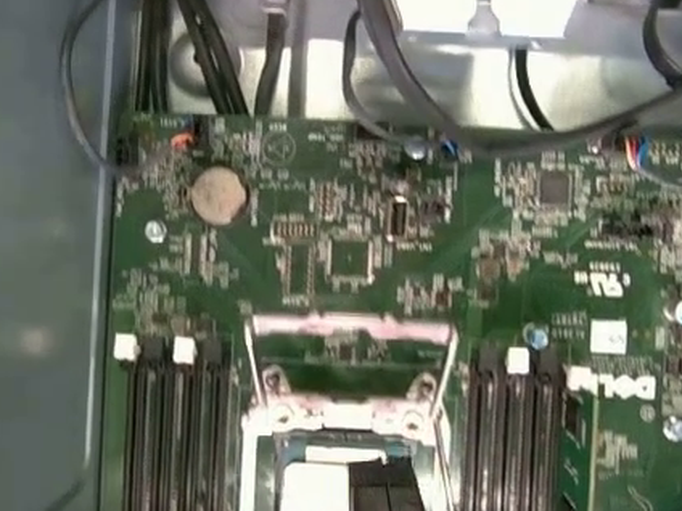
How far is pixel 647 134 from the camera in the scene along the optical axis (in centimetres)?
23.6

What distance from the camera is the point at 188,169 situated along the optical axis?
0.23m

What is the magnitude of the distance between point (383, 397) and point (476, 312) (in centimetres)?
4.6

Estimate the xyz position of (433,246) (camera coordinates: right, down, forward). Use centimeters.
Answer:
(3.4, -0.3, 23.5)

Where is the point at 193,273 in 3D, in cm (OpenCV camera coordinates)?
(-5.4, 0.7, 23.7)

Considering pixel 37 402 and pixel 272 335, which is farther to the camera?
pixel 272 335

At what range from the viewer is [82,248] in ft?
0.72

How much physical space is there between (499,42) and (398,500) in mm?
111

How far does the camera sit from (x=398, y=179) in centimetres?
23.4

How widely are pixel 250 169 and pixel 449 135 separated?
0.08m

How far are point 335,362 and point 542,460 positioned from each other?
8.3 cm

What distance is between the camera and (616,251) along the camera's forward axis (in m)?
0.23

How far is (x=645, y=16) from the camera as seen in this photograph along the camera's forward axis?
0.22 metres

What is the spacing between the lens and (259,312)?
0.23 metres

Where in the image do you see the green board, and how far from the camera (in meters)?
[349, 219], 0.235 meters

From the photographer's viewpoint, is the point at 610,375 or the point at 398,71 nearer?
the point at 398,71

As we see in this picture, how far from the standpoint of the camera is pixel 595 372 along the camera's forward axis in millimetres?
235
